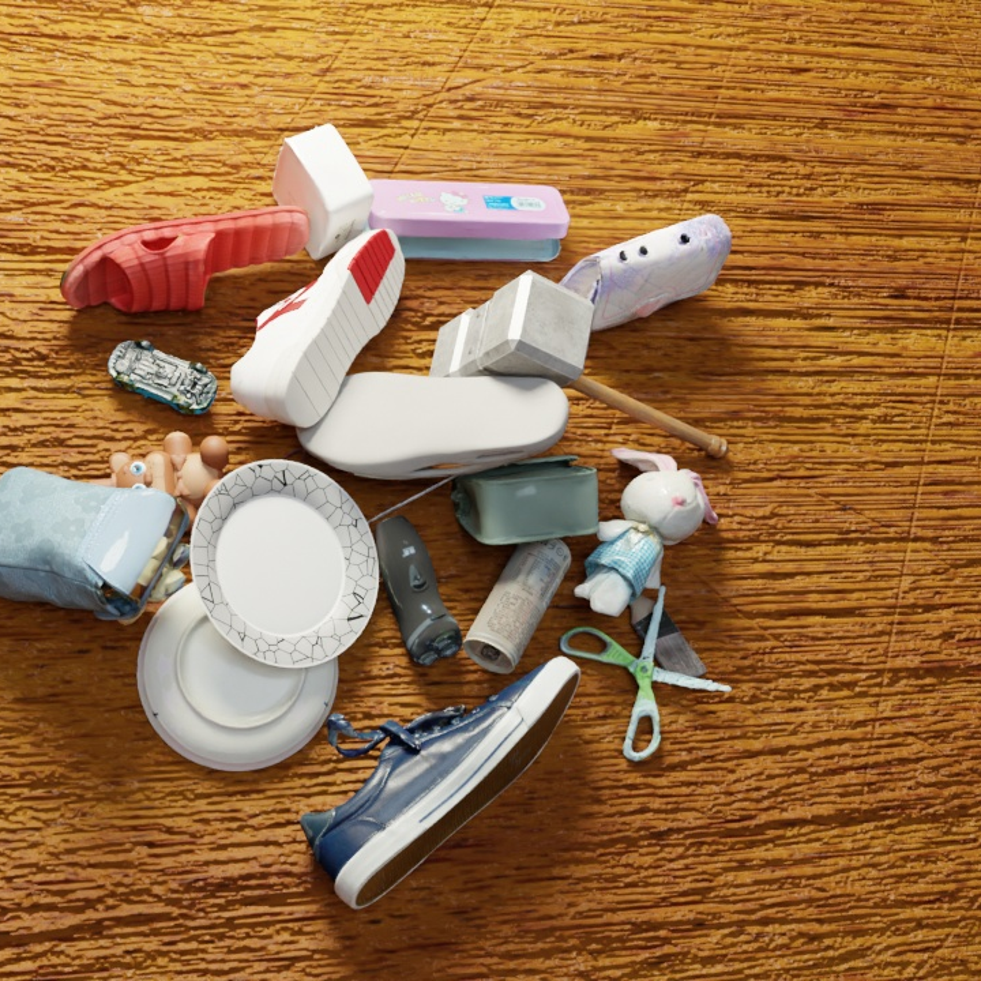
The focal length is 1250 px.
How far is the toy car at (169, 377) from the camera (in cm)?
119.1
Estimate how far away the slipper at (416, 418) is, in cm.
117.7
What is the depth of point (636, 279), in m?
1.246
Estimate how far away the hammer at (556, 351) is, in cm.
124.0
